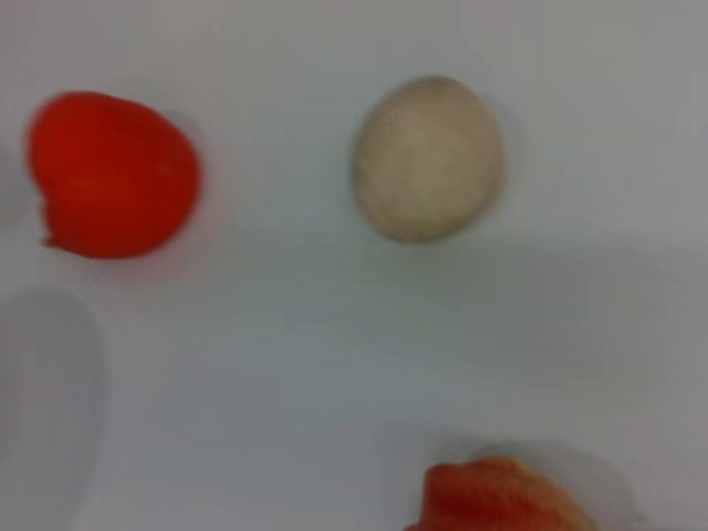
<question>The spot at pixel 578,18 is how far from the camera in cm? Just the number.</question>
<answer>27</answer>
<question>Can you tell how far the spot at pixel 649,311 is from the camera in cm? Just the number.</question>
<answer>22</answer>
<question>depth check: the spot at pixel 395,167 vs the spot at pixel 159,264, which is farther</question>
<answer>spot at pixel 159,264</answer>
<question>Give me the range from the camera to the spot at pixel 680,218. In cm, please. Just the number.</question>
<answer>22</answer>
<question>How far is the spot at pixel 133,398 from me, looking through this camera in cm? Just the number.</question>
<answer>30</answer>
